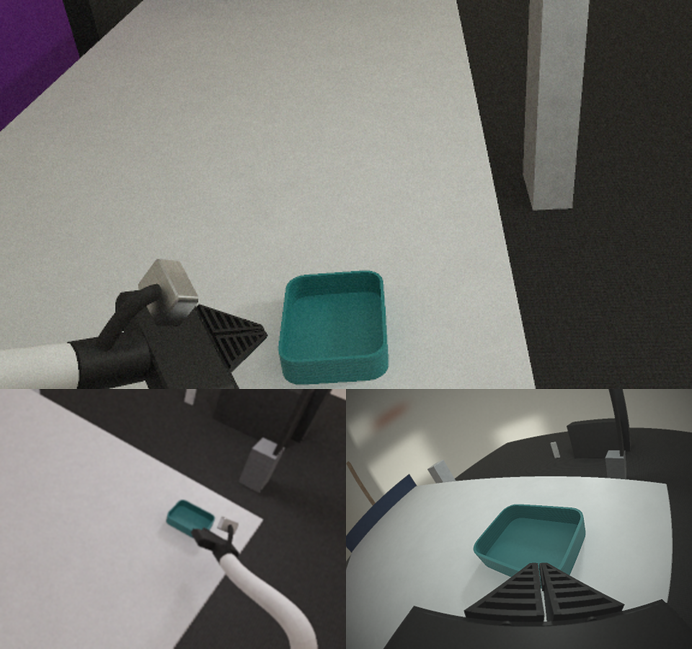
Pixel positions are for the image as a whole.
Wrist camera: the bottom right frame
Q1. would 200mm of forward travel leave the gripper short of the tray
Answer yes or no.
A1. no

Q2. Is my end effector aligned on the tray inside 40mm? Answer yes or no.
A2. yes

